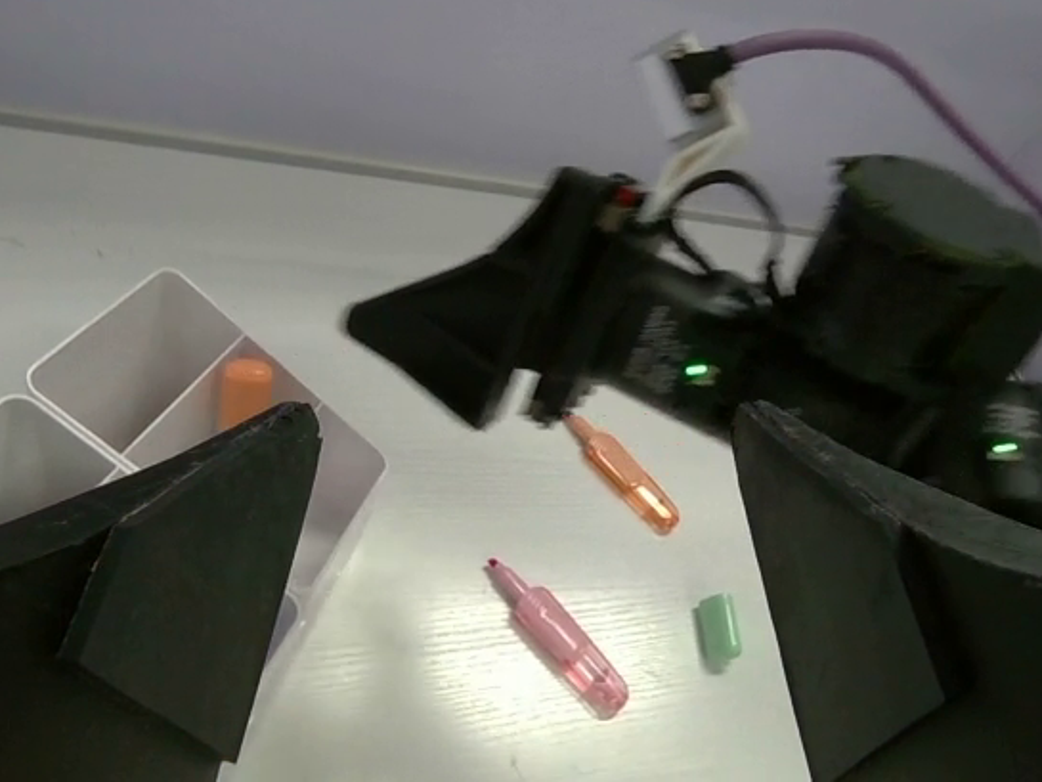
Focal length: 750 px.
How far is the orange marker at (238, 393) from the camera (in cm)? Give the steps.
True span ≈ 2.7 cm
Edges: (220, 393), (272, 393)
Apparent span = 272 - 220 = 52 px
Depth = focal length × true span / apparent span = 750 × 2.7 / 52 = 38.9 cm
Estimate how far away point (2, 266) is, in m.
0.500
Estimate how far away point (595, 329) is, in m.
0.263
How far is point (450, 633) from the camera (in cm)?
43.8
